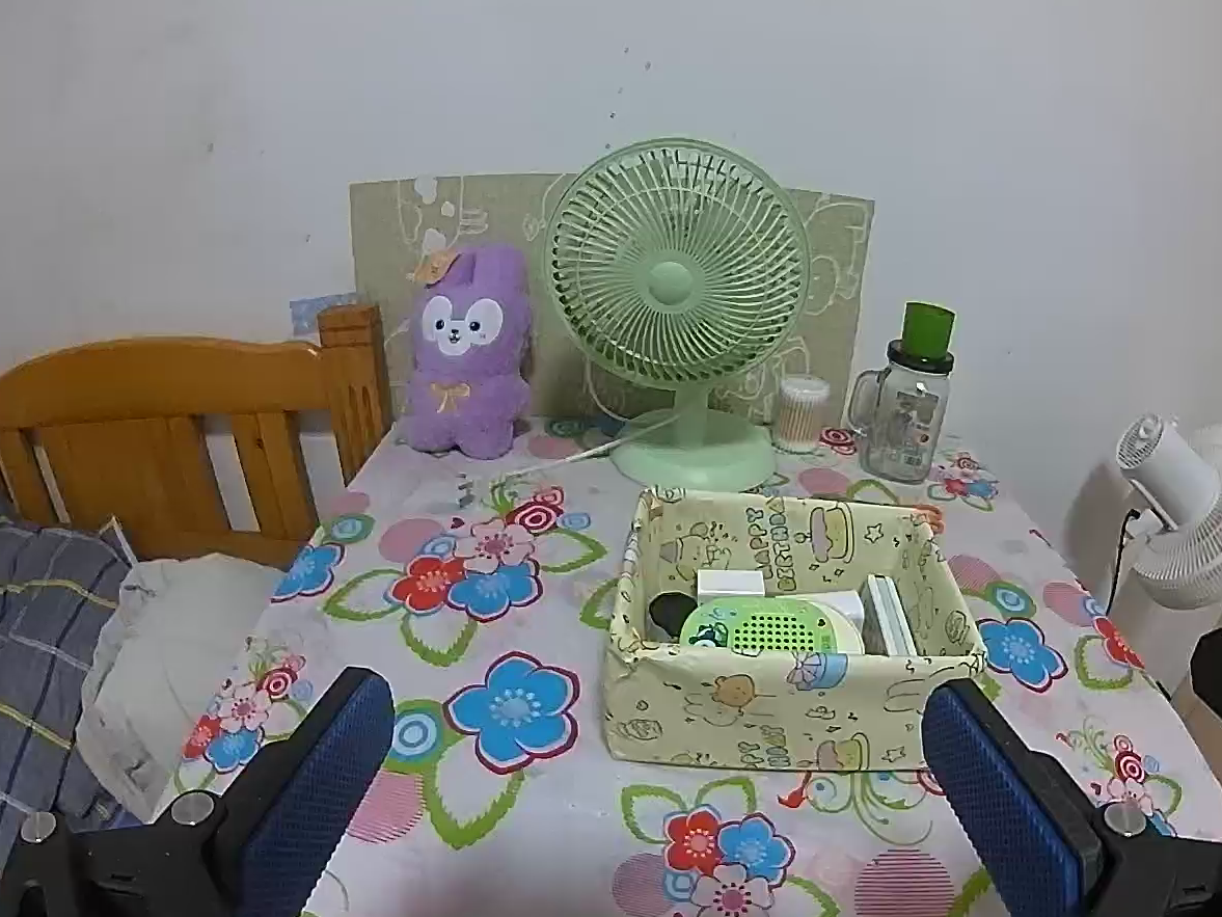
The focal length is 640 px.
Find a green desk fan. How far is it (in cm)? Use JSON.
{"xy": [679, 317], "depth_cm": 48.6}
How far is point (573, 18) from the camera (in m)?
0.528
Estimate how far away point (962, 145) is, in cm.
60.5
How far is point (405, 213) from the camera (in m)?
0.625
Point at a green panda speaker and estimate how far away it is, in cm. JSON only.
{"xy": [767, 628], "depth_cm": 36.0}
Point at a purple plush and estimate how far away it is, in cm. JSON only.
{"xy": [469, 353], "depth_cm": 61.3}
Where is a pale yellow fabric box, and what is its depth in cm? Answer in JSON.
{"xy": [783, 722], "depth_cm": 31.0}
